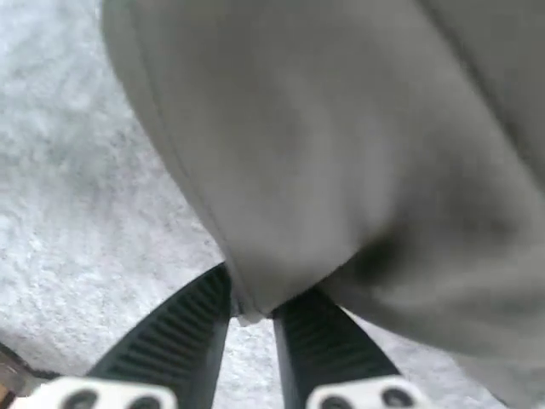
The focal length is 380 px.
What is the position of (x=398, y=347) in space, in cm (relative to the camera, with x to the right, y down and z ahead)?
(5.3, 6.5, 17.5)

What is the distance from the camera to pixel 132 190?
0.14 metres

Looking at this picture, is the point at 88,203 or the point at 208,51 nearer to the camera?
the point at 208,51

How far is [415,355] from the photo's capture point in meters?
0.18

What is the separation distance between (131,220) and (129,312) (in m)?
0.06

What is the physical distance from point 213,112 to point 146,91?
0.02 meters

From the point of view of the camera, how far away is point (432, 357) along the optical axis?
0.18 m

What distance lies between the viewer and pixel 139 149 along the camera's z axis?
126 millimetres

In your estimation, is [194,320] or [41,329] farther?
[41,329]

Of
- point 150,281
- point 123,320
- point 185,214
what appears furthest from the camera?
point 123,320

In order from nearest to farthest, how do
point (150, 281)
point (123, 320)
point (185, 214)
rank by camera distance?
point (185, 214) → point (150, 281) → point (123, 320)

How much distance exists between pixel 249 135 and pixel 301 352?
0.06 metres

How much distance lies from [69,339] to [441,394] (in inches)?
7.76

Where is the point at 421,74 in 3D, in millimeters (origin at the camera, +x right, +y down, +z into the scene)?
(34, -31, 92)

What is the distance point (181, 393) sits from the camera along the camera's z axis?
78 millimetres

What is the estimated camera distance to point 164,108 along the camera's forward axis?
0.10m

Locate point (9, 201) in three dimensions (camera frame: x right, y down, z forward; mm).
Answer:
(-105, -1, 149)

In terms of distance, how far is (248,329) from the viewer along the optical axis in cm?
18.1

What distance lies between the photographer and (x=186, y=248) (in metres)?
0.15

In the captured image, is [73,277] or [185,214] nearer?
[185,214]

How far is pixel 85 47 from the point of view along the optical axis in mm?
107
